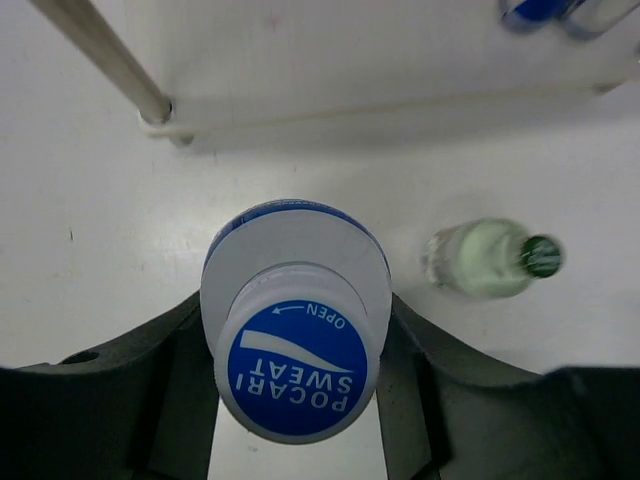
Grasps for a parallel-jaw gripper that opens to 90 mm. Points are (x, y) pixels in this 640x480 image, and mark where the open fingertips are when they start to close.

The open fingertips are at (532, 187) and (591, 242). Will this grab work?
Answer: No

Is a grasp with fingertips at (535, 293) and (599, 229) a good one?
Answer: No

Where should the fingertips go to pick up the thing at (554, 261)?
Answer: [[504, 200], [512, 315]]

